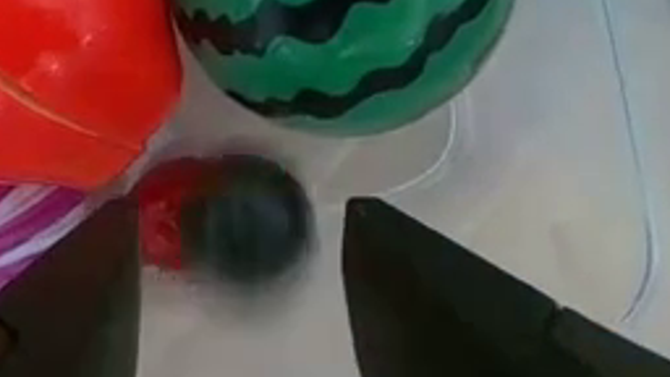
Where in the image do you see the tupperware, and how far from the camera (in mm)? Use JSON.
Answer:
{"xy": [652, 3], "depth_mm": 194}

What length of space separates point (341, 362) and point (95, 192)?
0.261ft

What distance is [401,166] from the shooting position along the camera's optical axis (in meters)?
0.198

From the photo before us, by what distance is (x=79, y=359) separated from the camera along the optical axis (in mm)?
65

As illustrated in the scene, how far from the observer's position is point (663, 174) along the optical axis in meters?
0.205

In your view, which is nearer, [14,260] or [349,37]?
[349,37]

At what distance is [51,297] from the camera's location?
2.95 inches

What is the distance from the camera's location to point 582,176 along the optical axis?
0.668 feet

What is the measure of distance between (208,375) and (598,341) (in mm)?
144

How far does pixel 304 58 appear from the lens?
0.126 m

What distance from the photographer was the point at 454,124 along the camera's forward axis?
19.7cm

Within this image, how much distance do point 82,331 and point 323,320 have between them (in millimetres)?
140

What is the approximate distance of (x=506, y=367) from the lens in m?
0.073

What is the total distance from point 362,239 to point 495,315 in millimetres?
26

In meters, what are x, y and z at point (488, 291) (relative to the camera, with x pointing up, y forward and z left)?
(-0.009, 0.085, -0.014)

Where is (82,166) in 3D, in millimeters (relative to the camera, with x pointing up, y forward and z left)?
(3, 137, 42)

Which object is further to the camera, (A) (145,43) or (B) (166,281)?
(B) (166,281)

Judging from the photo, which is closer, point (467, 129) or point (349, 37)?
point (349, 37)
